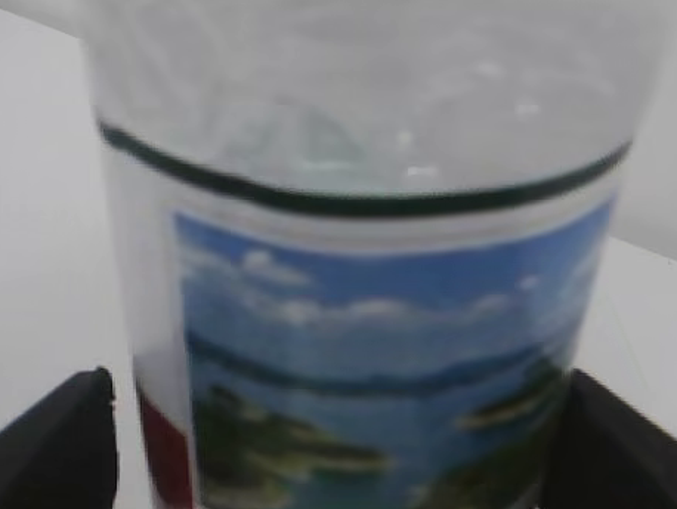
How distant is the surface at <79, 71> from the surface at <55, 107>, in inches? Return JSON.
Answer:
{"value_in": 2}
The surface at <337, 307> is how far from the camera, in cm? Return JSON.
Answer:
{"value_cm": 7}
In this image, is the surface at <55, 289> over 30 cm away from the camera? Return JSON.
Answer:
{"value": false}
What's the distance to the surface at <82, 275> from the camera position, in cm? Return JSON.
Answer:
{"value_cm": 27}
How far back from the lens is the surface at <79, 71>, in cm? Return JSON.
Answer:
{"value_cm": 44}
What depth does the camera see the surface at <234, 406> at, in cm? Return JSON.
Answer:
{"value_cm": 8}
